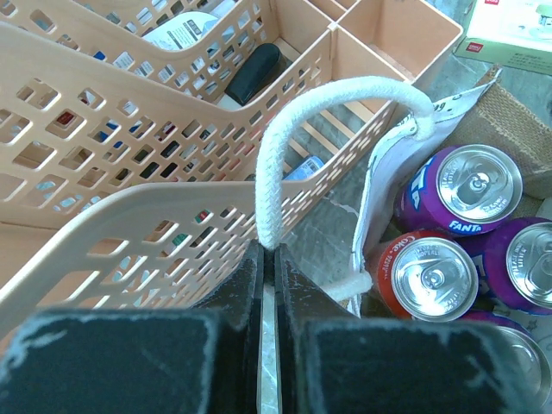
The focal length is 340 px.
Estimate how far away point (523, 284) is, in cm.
20.9
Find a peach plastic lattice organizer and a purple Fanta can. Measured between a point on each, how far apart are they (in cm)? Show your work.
Peach plastic lattice organizer: at (90, 129), depth ≈ 16.9 cm
Purple Fanta can: at (467, 190), depth ≈ 22.3 cm
Difference in the image plane ≈ 22.2 cm
Depth difference = 22.3 − 16.9 = 5.4 cm
Straight-line distance = √(difference in the image plane² + depth difference²) = √(22.2² + 5.4²) = 22.8 cm
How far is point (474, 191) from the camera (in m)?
0.222
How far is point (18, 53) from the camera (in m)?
0.123
